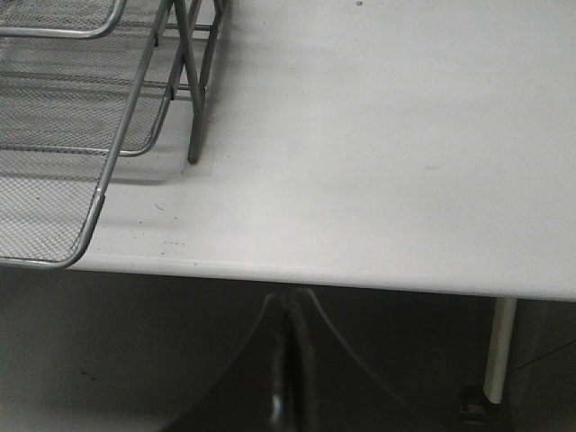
### Find the distance between the white table near (387, 162) and the camera. [centimetres] Tell me briefly.
45.2 cm from the camera.

### Given point (75, 380) and point (180, 208), return the one closer to the camera. Answer in a sentence.
The closer one is point (180, 208).

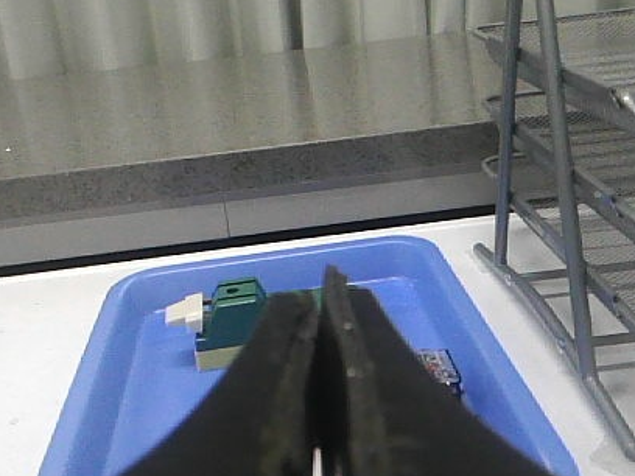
### Find the distance between point (257, 419) and the camera. [centimetres] Tell me briefly.
8.0 cm from the camera.

### Given point (242, 10) and point (483, 154), return the one closer to the camera. Answer in a sentence.
The closer one is point (483, 154).

